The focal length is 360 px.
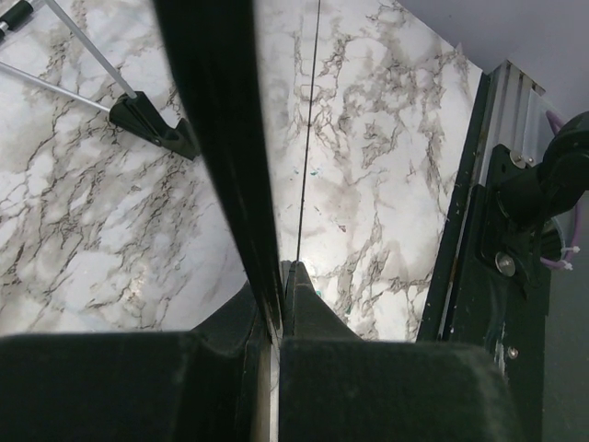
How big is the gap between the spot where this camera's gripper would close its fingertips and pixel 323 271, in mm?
174

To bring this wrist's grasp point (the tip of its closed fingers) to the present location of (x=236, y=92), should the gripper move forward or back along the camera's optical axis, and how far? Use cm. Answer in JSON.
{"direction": "back", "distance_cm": 10.0}

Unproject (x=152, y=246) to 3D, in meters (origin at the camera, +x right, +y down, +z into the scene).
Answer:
(-0.108, 0.016, 0.268)

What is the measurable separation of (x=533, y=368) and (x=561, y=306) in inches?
4.18

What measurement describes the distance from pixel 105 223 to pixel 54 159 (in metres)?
0.061

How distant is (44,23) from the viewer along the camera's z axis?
0.299 m

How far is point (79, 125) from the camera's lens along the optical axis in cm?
28.0

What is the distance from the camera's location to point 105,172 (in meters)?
0.274

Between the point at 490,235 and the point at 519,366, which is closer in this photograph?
the point at 519,366

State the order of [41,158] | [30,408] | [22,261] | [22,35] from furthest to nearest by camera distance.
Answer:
[22,35], [41,158], [22,261], [30,408]

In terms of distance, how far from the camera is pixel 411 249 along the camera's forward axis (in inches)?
14.60

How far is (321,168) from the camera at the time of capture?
362 mm

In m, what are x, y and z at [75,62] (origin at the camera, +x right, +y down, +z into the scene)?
(-0.186, -0.137, 0.298)

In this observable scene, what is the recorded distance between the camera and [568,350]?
0.407m

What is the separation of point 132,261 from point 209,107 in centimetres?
23.9

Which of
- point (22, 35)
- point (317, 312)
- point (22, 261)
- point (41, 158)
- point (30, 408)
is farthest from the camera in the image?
point (22, 35)

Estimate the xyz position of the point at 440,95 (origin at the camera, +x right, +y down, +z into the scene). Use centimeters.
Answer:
(20.1, -18.2, 50.1)

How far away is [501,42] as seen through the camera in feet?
1.947

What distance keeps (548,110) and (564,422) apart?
49.5 cm

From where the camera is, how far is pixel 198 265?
0.276 metres

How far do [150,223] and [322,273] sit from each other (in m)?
0.148

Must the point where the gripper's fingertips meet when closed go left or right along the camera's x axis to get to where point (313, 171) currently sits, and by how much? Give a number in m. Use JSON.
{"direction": "right", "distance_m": 0.023}

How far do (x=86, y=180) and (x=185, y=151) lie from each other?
76 millimetres

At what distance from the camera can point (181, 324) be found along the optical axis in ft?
0.838

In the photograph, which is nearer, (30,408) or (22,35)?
(30,408)

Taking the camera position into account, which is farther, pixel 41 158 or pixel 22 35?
pixel 22 35

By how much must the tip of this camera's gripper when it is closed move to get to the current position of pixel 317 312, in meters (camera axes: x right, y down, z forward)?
(0.012, 0.003, -0.059)
